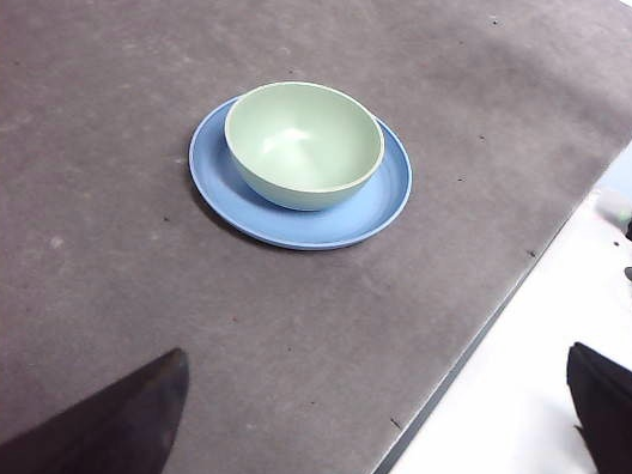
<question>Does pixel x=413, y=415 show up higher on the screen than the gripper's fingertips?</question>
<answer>No.</answer>
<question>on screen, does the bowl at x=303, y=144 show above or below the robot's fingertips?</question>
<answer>Above.</answer>
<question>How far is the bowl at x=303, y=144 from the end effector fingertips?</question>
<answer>About 42.7 centimetres.</answer>
